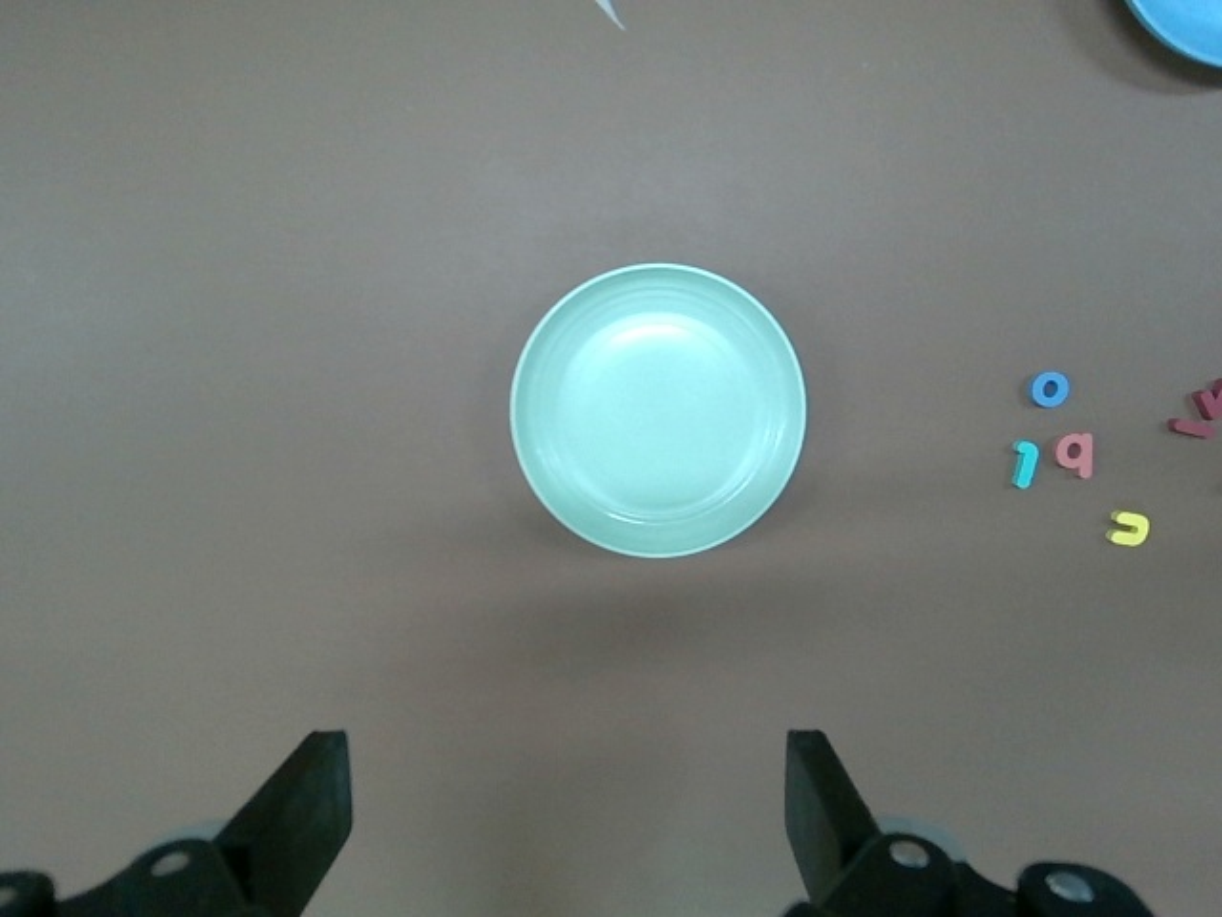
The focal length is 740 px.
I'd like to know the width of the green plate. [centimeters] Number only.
19.8

